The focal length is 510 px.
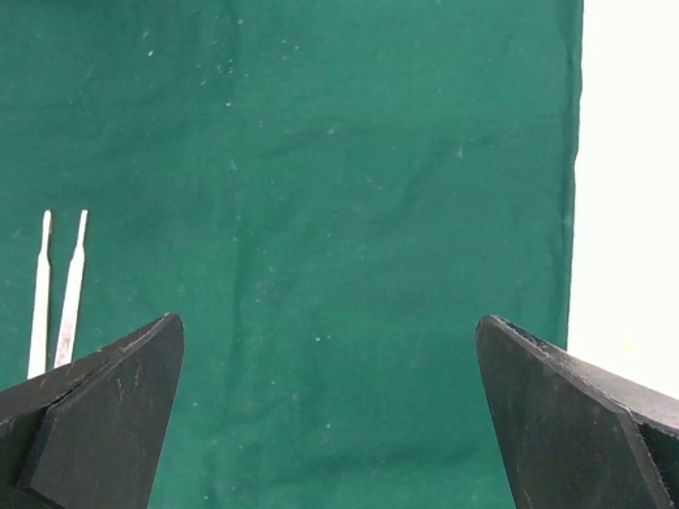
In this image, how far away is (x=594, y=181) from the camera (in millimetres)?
262

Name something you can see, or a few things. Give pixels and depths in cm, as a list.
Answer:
- tweezers [42, 288]: 32.4 cm
- cloth [336, 142]: 28.7 cm

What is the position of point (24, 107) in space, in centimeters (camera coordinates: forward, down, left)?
(32.4, -9.4, 20.1)

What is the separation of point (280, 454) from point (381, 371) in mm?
78

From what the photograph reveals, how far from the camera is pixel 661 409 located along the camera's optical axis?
7.9 cm

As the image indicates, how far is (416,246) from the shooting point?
0.280 m

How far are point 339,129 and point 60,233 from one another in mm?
189

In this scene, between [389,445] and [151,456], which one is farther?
[389,445]

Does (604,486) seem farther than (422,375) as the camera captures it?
No

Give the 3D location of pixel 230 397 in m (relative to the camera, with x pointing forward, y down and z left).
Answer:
(0.301, 0.085, 0.065)

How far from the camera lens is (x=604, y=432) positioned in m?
0.080

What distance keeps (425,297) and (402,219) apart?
4.4cm

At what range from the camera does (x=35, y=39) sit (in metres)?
0.322

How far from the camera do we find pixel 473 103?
0.273 metres

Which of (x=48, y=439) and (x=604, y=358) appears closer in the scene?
(x=48, y=439)

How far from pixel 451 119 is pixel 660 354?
0.529 ft

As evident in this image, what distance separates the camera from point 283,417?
29.5 centimetres

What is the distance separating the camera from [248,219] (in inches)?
11.72
